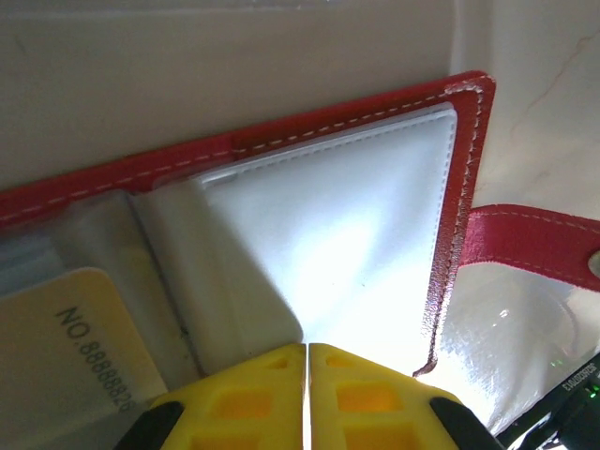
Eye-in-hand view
Of the surface at (187, 177) and the surface at (523, 436), the camera is farther from the surface at (523, 436).
Of the surface at (320, 275) and the tan credit card located at (80, 342), the camera is farther from the surface at (320, 275).
Of the surface at (433, 140) and the surface at (40, 185), the camera is farther from the surface at (433, 140).
The surface at (280, 198) has a depth from the camera of 67 mm.
The distance between the lens and the surface at (310, 311) is 86 mm.
